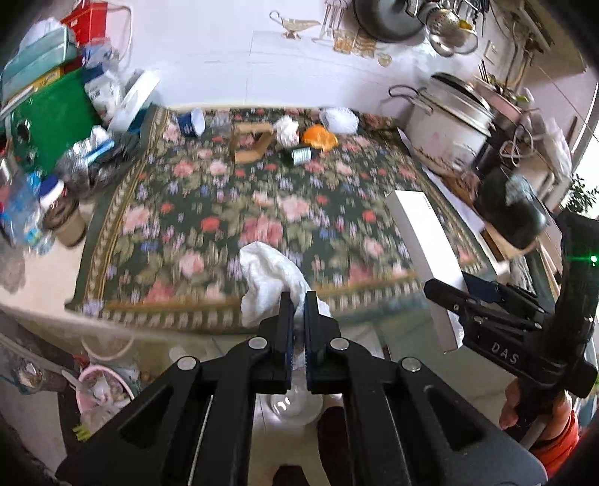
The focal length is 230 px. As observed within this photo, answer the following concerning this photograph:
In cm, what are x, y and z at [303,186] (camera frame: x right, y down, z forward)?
(0.8, -9.8, 40.2)

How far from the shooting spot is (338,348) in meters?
0.074

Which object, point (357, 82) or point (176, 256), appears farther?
point (357, 82)

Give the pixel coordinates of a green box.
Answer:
(52,116)

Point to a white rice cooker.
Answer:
[445,119]

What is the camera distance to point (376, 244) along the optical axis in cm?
34.6

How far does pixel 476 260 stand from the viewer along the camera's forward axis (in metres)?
0.376

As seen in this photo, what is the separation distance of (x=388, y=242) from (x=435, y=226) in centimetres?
16.6

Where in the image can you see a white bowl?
(295,405)

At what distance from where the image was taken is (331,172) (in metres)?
0.449

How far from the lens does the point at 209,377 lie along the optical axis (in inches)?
2.48

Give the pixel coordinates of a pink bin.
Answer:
(102, 392)

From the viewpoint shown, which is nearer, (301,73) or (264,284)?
(264,284)

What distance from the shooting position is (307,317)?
0.097m

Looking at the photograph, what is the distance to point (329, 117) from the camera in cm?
55.1

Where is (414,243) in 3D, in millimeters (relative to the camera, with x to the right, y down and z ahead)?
(100, 2, 181)

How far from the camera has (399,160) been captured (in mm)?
560

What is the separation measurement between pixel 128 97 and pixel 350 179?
498 millimetres

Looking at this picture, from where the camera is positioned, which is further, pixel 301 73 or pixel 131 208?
pixel 301 73

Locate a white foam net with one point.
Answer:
[338,117]

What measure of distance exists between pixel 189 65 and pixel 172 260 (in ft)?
1.650

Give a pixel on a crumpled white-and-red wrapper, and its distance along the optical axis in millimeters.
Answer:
[286, 129], 421 millimeters

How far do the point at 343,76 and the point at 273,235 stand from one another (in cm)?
52.5
